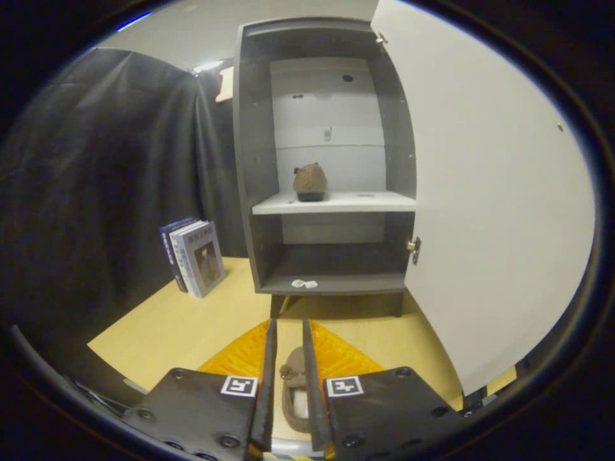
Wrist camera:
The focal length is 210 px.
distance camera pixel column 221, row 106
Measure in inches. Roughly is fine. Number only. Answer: 34
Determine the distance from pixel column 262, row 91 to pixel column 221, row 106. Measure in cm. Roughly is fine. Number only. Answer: 61
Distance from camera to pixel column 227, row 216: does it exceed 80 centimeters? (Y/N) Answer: Y
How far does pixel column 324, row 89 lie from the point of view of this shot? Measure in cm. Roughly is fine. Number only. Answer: 54
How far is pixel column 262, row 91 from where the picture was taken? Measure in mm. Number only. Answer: 454
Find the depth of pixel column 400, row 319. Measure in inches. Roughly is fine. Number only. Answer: 18
